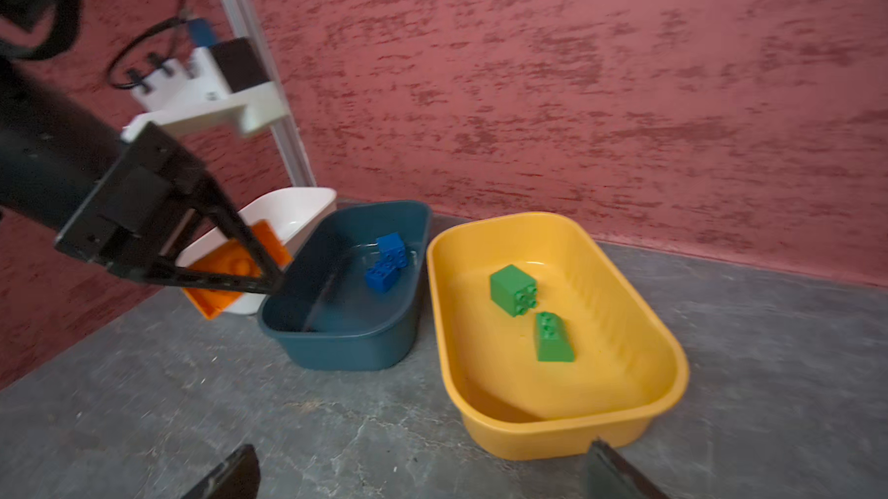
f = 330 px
- I want to know the distance between the gripper fingertips and the blue brick @ (390, 243).
- roughly 36.9 centimetres
- fingertips—the yellow tub @ (538, 410) distance?
- roughly 21.4 centimetres
